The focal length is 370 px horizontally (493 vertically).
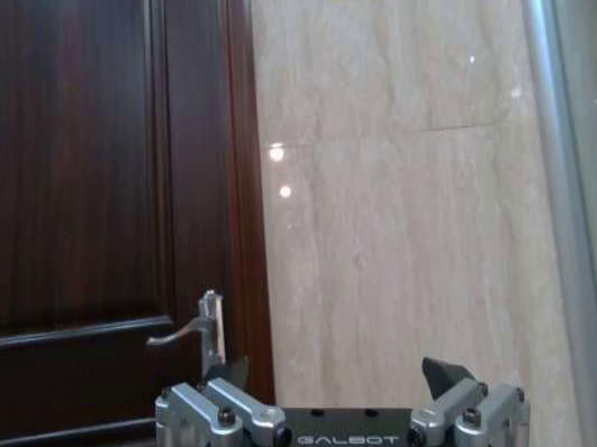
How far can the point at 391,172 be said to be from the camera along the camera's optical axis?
0.609 meters

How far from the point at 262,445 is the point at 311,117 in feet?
1.770

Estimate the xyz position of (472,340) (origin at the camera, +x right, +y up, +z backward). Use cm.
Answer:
(27.9, -14.1, -55.9)

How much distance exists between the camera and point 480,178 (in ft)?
1.974

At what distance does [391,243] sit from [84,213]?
569mm

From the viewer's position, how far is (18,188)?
0.712 metres

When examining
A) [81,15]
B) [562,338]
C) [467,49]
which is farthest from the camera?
[81,15]

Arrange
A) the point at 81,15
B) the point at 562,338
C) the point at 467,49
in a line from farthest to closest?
the point at 81,15 > the point at 467,49 > the point at 562,338

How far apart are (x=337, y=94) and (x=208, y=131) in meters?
0.260

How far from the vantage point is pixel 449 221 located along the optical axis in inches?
23.29

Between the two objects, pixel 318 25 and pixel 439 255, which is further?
pixel 318 25

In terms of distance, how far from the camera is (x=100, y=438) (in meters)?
0.641

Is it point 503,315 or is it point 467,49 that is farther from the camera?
point 467,49

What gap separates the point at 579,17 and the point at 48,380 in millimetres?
1052

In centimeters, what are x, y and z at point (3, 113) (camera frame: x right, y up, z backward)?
(-56.8, 15.8, -73.3)

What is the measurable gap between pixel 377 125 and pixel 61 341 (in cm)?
63.6

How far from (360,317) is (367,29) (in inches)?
14.90

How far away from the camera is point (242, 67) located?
2.041 ft

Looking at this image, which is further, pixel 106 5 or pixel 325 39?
pixel 106 5

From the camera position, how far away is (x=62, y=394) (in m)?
0.654

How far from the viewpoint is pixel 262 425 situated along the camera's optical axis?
12.5 centimetres

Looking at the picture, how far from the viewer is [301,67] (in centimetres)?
64.0

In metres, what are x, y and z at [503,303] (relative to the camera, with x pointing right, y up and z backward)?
(0.332, -0.098, -0.566)
